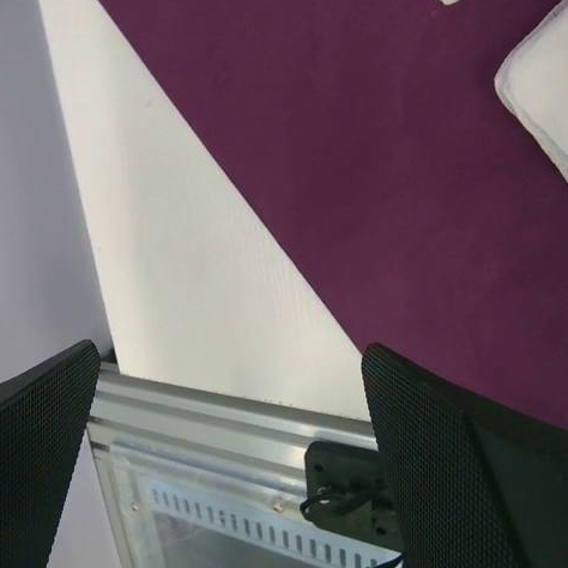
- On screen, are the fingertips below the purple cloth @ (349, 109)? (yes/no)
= Yes
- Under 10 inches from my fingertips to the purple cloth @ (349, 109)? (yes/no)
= Yes
